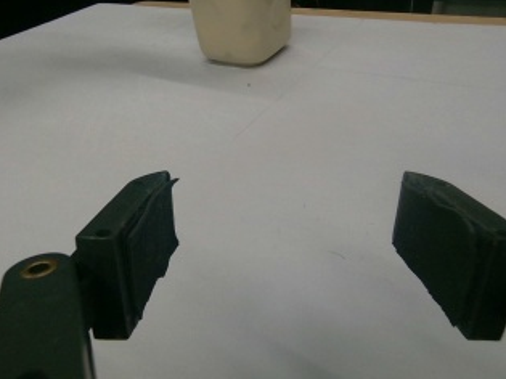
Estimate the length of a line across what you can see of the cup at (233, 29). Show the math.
Physical size ≈ 9.3 cm
Edges: (196, 29), (289, 29)
Apparent size = 289 - 196 = 93 px
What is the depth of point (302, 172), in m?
0.22
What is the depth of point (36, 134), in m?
0.29
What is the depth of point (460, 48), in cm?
32.5
